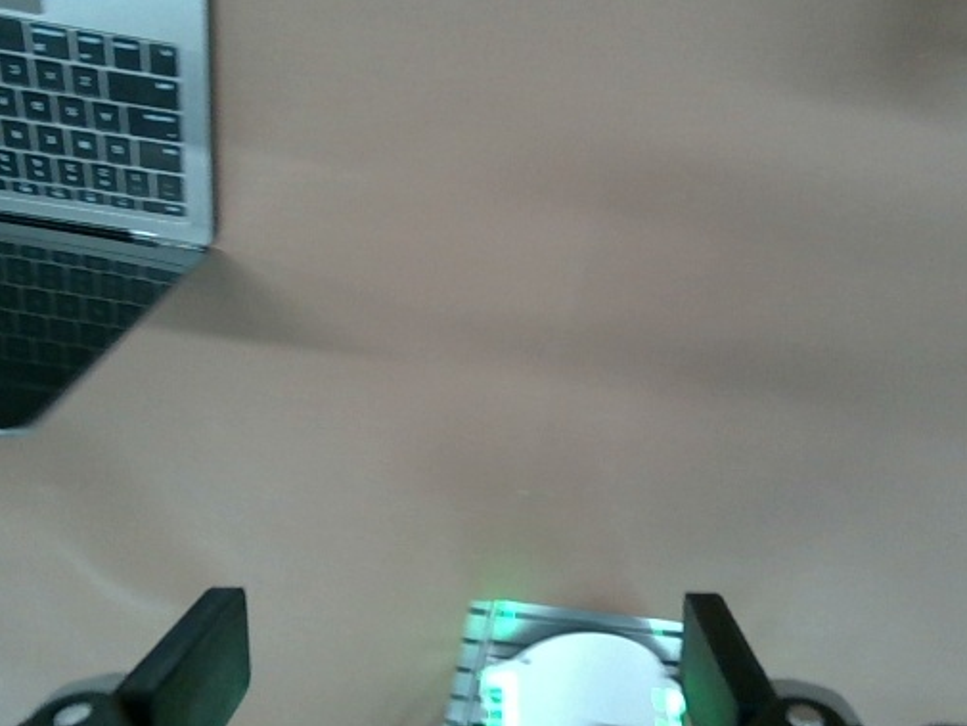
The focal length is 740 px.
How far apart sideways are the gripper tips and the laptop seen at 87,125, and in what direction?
Left by 239 millimeters.
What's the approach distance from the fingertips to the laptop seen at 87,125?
284 millimeters.
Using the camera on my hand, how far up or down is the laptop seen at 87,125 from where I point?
Up by 152 millimeters.
